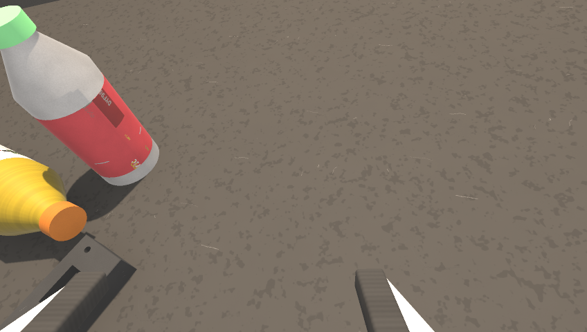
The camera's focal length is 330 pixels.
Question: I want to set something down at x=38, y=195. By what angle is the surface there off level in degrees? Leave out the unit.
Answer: 36

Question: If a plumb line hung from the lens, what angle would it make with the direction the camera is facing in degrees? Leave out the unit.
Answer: 36

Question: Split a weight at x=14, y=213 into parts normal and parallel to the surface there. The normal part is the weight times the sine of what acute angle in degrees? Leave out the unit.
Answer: 44

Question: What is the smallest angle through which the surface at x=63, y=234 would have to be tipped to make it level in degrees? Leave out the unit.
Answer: 90

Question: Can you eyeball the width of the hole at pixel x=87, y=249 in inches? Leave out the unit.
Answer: 0.2

